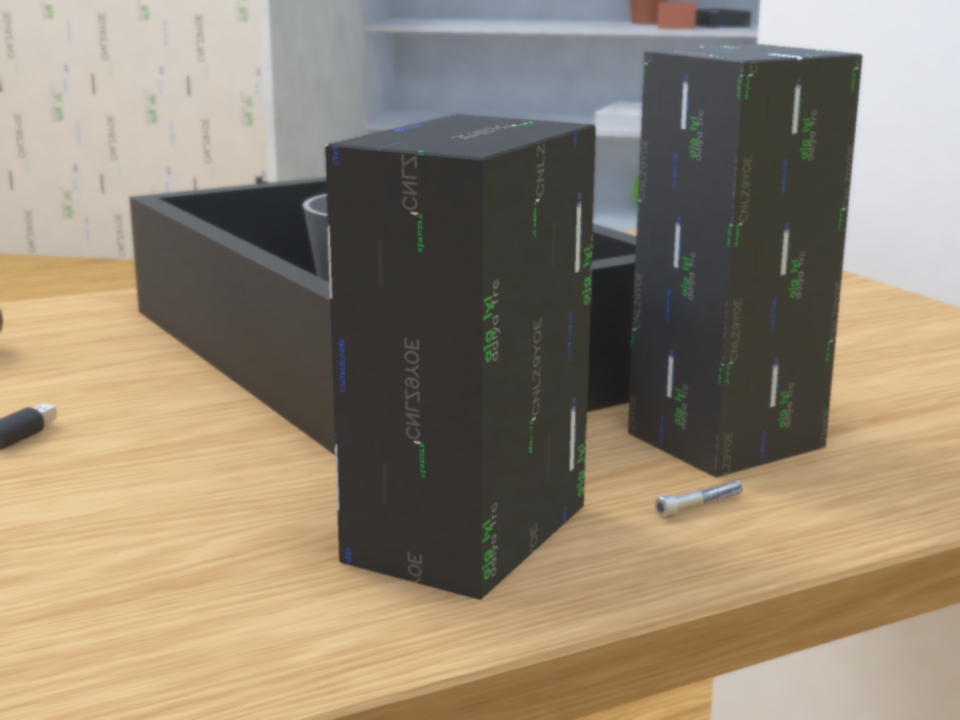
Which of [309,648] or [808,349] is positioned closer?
[309,648]

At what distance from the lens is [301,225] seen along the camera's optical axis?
2.805ft

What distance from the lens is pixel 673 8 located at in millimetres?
2183

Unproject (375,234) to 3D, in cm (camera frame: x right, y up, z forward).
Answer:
(-3.6, 4.3, 44.3)

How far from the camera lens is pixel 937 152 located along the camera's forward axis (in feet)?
3.014

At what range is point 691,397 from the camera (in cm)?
57.8

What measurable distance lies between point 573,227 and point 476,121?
0.057 metres

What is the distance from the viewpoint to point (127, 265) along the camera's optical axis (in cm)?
347.5

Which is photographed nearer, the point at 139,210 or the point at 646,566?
the point at 646,566

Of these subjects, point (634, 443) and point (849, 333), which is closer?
point (634, 443)

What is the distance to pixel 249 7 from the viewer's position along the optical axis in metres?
3.274

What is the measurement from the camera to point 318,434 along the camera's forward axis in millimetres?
609

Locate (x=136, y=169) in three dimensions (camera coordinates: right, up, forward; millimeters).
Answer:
(-927, 514, 3458)

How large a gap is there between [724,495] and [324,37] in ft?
5.580

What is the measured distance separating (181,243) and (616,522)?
33.2 cm

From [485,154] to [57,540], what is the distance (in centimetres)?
23.8

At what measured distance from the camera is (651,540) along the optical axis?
0.514m
